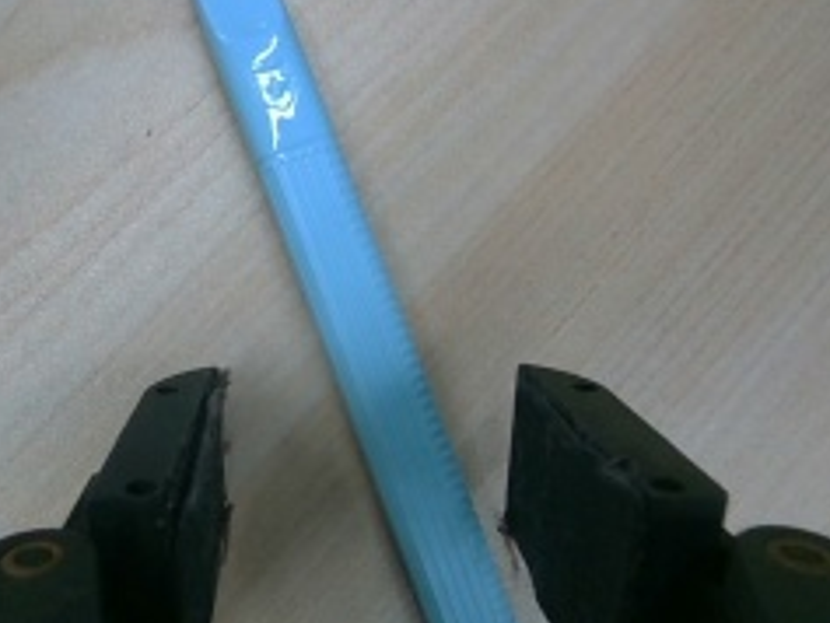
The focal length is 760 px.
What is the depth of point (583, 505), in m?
0.08
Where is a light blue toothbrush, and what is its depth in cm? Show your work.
Location: (337, 250)
Opposite edges: (319, 333), (398, 303)
Apparent size = sqrt((398 - 319)**2 + (333 - 303)**2) = 85 px
True size ~ 1.2 cm
Depth = focal length * true size / apparent size = 760 * 1.2 / 85 = 10.7 cm
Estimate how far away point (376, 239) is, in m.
0.12
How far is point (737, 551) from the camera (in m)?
0.07
